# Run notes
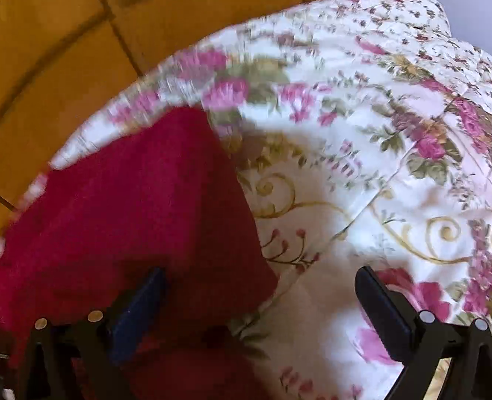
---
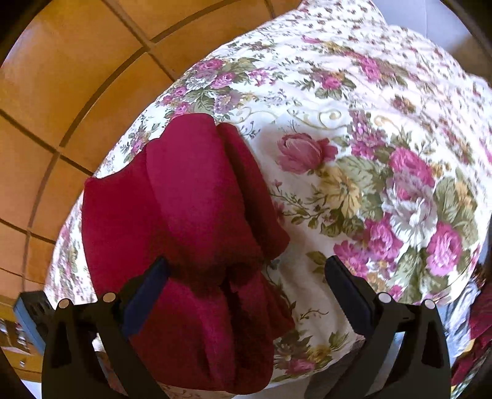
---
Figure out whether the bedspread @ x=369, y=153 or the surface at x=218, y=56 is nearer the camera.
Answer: the bedspread @ x=369, y=153
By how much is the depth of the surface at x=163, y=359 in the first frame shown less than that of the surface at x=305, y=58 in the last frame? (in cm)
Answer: 16.4cm
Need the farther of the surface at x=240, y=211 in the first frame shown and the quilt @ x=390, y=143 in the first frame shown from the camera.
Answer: the quilt @ x=390, y=143 in the first frame shown
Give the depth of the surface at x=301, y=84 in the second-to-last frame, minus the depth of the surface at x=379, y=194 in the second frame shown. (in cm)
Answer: 6.4cm
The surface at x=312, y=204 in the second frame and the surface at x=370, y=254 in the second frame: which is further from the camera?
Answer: the surface at x=312, y=204 in the second frame
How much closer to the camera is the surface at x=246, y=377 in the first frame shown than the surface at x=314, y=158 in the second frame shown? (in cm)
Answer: 9.0cm
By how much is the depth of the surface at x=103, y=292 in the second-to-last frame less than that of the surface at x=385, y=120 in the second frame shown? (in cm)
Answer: 5.5cm
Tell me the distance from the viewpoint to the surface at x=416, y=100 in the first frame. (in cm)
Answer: 17.1cm
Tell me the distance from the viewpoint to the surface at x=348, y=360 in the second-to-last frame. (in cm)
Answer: 8.8cm
